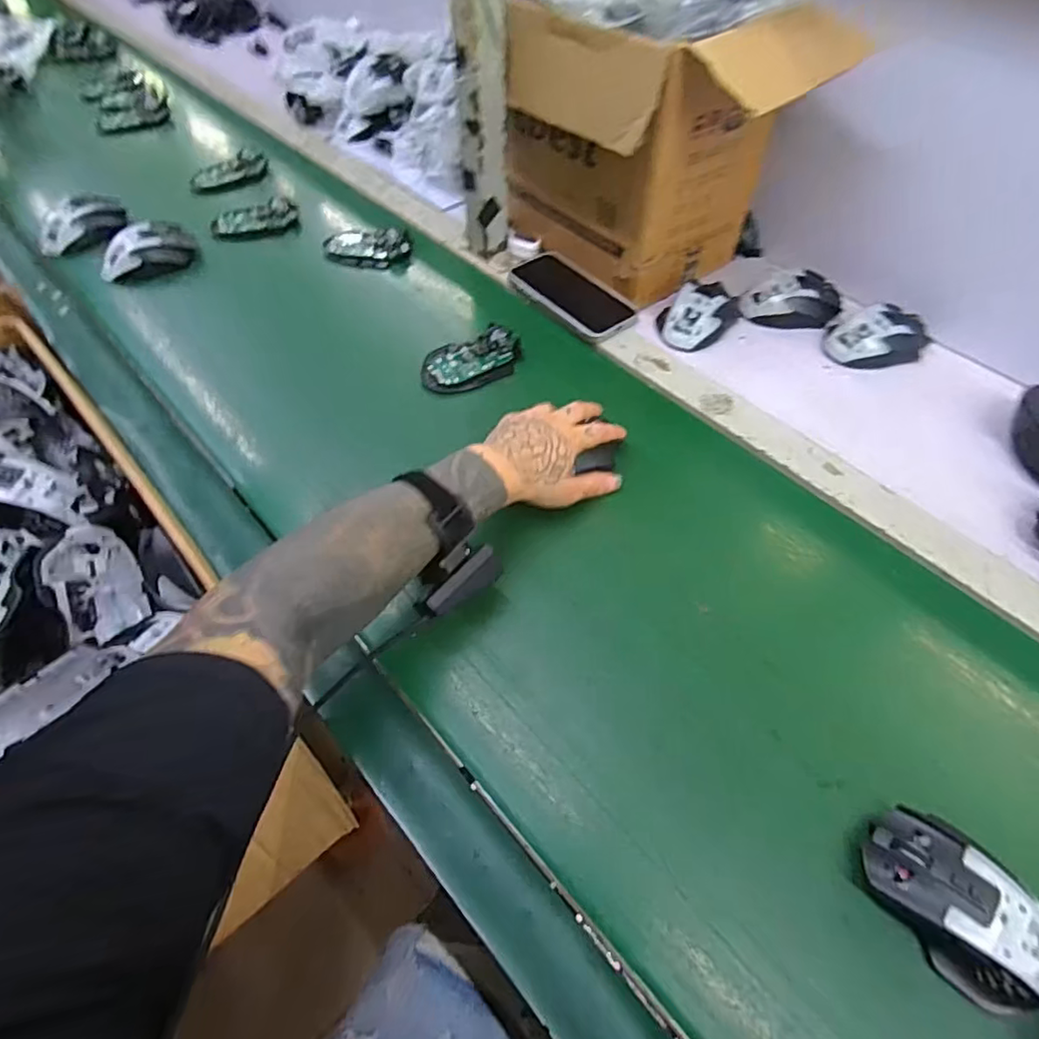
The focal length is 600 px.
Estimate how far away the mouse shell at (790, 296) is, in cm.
70.3
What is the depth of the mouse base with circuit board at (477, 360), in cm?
65.7
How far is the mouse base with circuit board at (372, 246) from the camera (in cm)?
78.1
